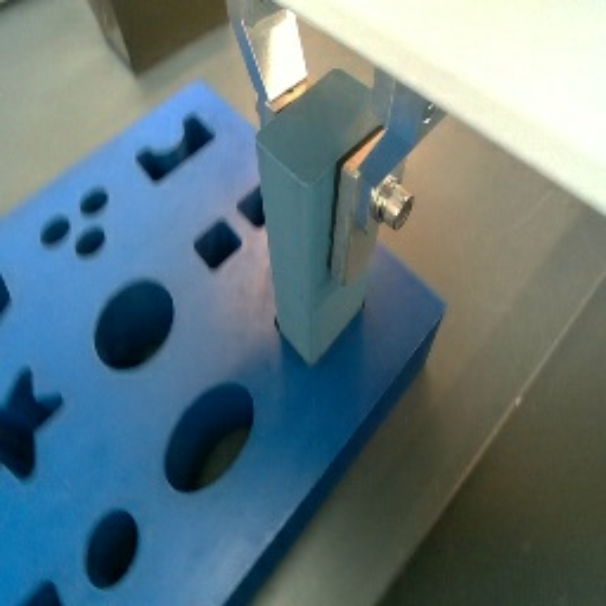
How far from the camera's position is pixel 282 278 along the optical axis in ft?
0.52

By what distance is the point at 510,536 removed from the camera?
190 millimetres

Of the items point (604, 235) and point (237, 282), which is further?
point (604, 235)

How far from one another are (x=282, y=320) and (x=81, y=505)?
0.350 ft

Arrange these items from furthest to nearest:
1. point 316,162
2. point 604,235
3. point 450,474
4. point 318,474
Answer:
1. point 604,235
2. point 450,474
3. point 318,474
4. point 316,162

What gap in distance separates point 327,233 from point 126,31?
1.092 feet

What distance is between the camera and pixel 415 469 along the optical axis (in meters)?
0.21

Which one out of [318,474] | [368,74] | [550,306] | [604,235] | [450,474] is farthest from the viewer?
[368,74]

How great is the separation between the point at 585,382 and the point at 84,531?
10.77 inches

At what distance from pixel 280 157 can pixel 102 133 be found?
0.30m

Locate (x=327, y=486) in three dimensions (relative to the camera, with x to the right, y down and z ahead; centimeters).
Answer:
(1.6, 6.8, 18.5)

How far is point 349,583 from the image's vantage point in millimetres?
185

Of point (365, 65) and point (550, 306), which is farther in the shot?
point (365, 65)

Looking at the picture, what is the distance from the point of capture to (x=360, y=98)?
0.422 ft

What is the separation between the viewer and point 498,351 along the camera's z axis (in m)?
0.23

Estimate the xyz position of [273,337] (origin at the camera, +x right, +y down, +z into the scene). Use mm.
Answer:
(-11, 12, 188)

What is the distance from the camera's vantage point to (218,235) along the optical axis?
0.753ft

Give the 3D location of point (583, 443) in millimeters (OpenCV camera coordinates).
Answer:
(162, 58, 206)

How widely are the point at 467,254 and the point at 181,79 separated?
11.93 inches

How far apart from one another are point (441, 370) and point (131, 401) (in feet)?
0.58

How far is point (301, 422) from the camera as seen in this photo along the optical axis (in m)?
0.17

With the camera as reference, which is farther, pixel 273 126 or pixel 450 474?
pixel 450 474

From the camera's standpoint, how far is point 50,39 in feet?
1.40
